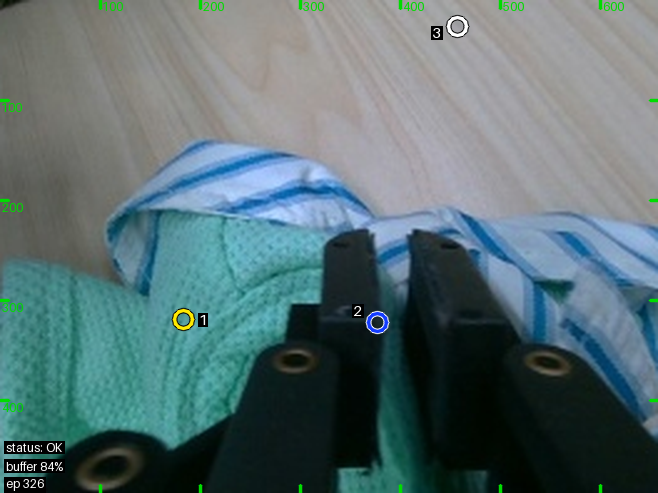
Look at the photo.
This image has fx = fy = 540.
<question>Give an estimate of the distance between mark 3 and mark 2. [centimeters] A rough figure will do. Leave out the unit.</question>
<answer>15</answer>
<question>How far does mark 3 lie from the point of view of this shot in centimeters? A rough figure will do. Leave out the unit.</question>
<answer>19</answer>
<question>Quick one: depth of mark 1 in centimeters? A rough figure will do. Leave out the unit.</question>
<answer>11</answer>
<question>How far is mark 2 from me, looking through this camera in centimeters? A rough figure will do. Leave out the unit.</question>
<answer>7</answer>
